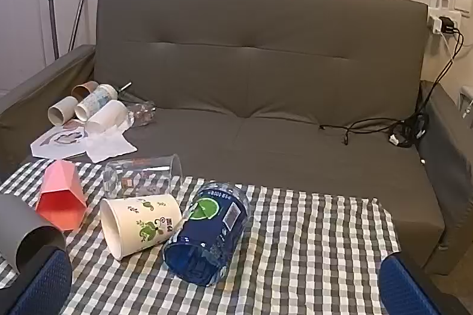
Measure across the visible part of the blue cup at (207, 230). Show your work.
True span ~ 6.6 cm
Edges: (184, 217), (236, 248)
Span in pixels = sqrt((236 - 184)**2 + (248 - 217)**2) = 61 px
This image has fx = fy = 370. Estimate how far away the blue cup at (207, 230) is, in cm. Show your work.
Distance from the camera = focal length * true span / span in pixels = 370 * 6.6 / 61 = 40.0 cm
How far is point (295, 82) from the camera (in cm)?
119.6
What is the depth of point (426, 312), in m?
0.08
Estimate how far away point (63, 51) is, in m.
1.48
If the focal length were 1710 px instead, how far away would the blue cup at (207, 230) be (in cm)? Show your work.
Distance from the camera = focal length * true span / span in pixels = 1710 * 6.6 / 61 = 185.0 cm
